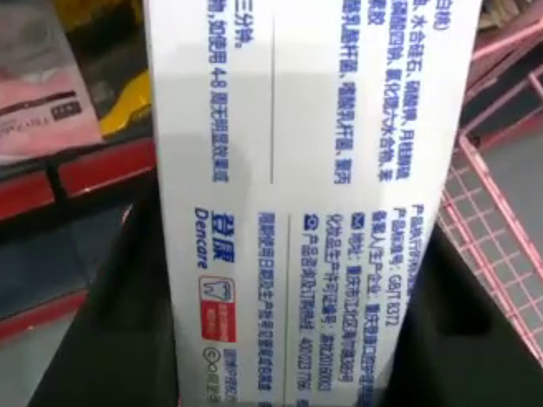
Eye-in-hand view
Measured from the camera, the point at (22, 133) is 21 inches away.
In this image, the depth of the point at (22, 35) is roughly 22 inches.
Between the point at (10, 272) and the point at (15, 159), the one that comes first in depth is the point at (15, 159).
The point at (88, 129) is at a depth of 22 inches.
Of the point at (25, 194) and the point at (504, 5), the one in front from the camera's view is the point at (25, 194).
